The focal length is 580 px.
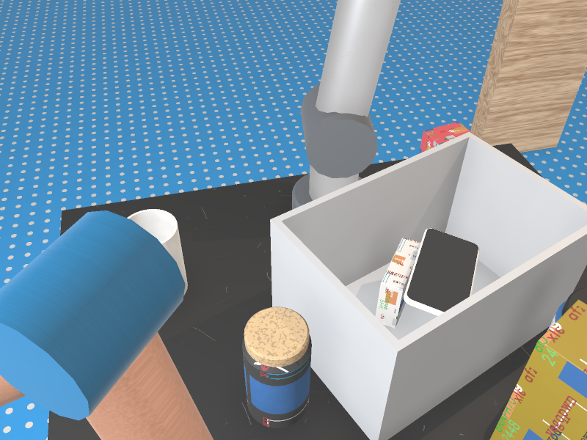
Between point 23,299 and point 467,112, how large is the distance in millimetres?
2725

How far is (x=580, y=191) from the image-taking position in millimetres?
2297

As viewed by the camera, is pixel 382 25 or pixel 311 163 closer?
pixel 382 25

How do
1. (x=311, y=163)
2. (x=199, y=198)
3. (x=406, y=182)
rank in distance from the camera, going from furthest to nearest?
(x=199, y=198) > (x=311, y=163) > (x=406, y=182)

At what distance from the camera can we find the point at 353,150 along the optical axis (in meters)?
0.747

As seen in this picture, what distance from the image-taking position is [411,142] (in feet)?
8.319

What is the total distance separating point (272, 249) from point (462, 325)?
0.215 meters

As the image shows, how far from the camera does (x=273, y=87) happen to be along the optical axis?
2880 millimetres

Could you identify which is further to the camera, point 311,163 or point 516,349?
point 311,163

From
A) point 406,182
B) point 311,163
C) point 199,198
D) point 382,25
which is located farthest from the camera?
point 199,198

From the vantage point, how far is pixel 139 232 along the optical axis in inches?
9.64

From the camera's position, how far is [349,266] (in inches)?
29.18

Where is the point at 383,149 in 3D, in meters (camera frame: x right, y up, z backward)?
(0.387, 0.302, -2.493)

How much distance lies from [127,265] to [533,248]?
1.958 ft

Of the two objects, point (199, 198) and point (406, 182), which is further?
point (199, 198)

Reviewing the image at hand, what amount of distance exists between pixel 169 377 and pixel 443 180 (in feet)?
1.840

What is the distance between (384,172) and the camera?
672mm

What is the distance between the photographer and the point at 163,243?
0.671m

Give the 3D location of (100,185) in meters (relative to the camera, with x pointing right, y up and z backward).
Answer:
(-0.764, 0.138, -2.298)

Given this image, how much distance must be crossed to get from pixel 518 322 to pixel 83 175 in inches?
80.66

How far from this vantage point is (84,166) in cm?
239.0

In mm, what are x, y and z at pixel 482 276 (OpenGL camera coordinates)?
(254, -75, -779)

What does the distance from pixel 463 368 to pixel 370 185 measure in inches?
8.81
